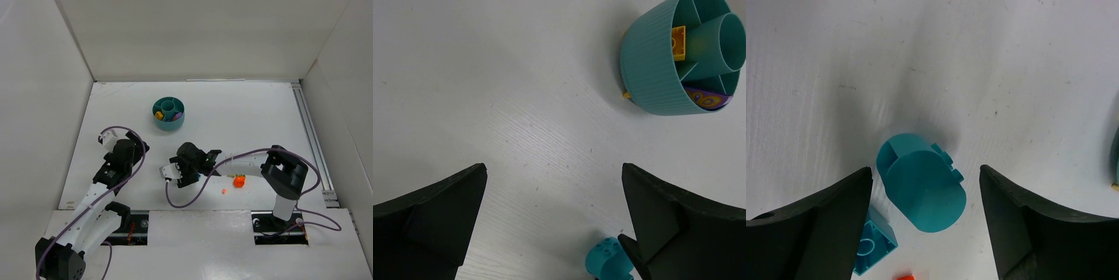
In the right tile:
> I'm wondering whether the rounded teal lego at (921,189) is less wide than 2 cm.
no
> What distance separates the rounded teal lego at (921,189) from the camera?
Somewhere near 13.3 cm.
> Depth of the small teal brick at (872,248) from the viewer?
About 14.6 cm.
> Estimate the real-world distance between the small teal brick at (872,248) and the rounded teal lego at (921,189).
roughly 5.3 cm
